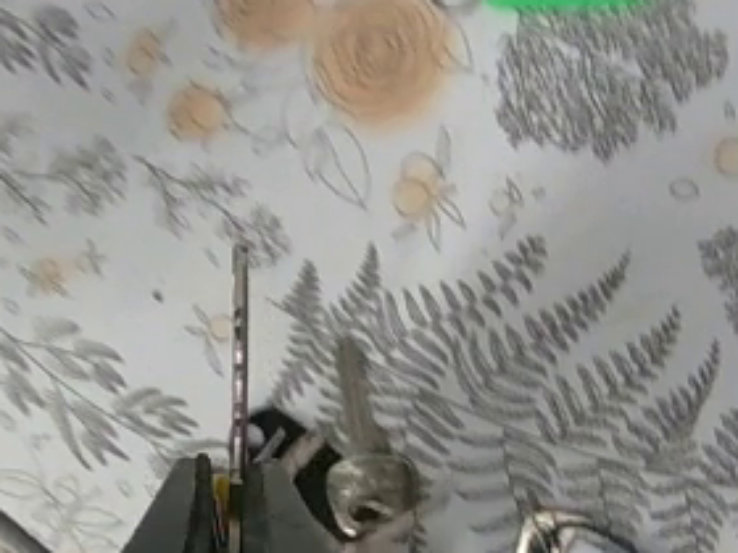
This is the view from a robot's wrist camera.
| depth at the point at (573, 130) | 11 inches |
| camera depth of the point at (25, 485) | 12 inches |
| the point at (191, 430) depth | 12 inches |
